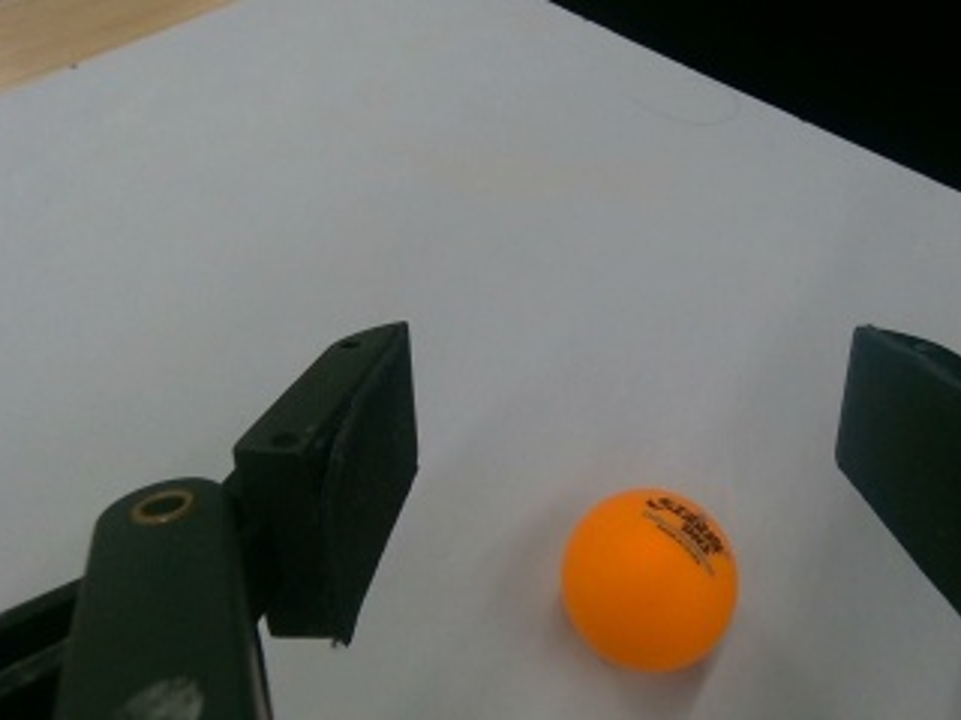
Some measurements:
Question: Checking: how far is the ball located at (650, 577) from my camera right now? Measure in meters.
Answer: Close to 0.133 m.

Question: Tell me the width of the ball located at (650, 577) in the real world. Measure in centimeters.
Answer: Looks like 3.8 cm.

